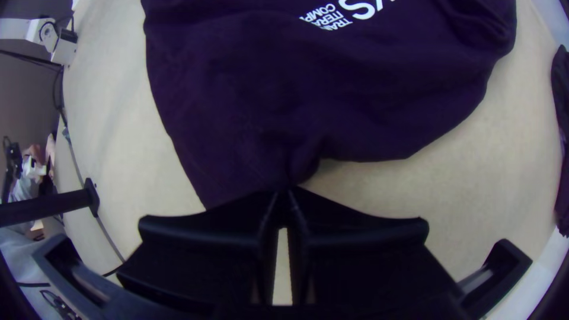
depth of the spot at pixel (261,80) About 12.3 centimetres.
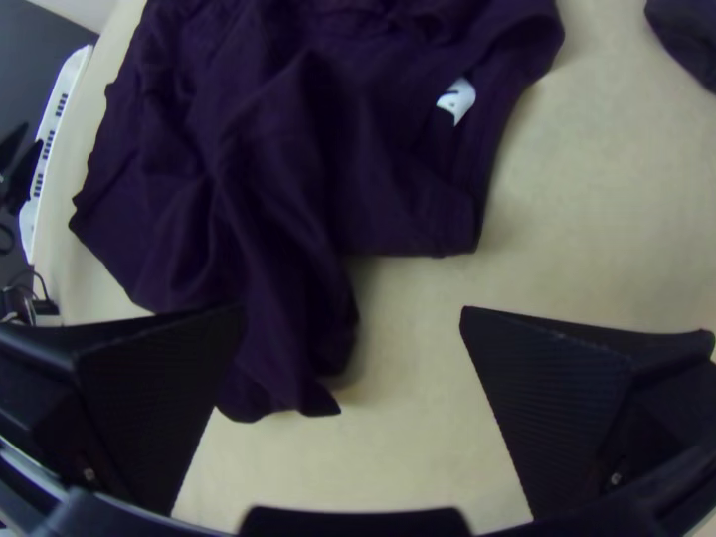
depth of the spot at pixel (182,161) About 24.1 centimetres.
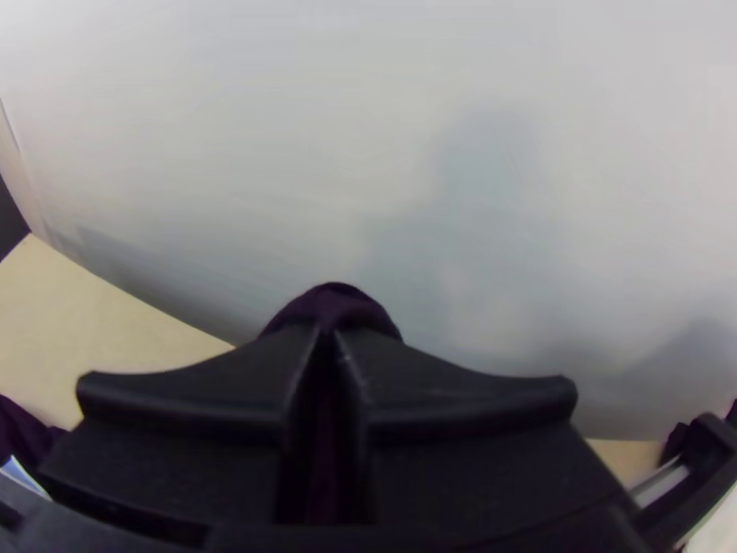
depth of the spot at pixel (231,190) About 35.9 centimetres.
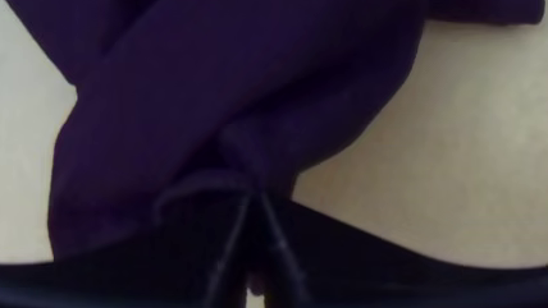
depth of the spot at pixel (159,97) About 12.8 centimetres.
